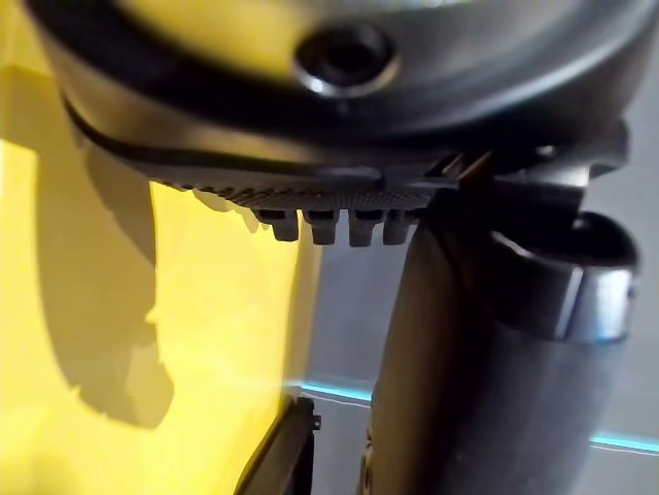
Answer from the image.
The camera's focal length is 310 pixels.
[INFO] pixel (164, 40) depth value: 0.039 meters
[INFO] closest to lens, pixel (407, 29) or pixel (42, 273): pixel (407, 29)
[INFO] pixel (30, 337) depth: 0.088 meters
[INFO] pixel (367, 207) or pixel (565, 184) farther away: pixel (367, 207)
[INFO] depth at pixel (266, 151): 0.048 meters
